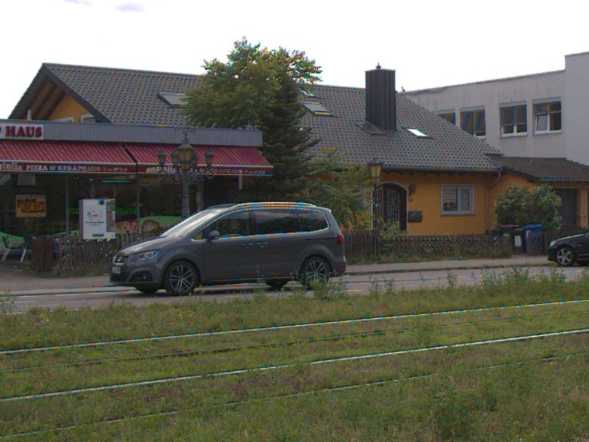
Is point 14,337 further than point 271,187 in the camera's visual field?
No

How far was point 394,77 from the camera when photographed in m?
50.0

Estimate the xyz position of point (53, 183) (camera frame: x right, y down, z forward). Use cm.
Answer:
(-853, -126, 4048)

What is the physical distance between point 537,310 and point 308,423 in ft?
30.8

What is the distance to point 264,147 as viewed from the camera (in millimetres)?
38434

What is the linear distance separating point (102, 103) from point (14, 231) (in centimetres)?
670

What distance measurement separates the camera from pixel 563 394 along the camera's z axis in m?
8.18

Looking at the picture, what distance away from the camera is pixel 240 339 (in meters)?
13.6

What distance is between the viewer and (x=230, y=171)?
3574cm

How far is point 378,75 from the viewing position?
49.8m

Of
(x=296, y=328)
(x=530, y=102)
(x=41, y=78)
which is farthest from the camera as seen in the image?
(x=530, y=102)

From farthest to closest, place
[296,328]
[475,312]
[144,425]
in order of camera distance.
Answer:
[475,312], [296,328], [144,425]

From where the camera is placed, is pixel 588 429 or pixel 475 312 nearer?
pixel 588 429

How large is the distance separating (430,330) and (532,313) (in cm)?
267

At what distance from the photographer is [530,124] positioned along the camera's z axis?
59.4 m

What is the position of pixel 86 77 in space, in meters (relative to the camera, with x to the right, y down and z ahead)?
(-8.51, -5.64, 46.52)

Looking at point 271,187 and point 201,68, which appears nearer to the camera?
point 271,187

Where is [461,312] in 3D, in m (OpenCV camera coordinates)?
(2.45, 1.28, 16.16)

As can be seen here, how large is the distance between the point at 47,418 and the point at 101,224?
23.1 metres

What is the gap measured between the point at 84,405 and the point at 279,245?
44.3 ft

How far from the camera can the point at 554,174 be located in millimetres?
47525

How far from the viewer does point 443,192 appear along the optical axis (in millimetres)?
47961

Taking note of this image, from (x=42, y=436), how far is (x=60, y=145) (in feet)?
89.4
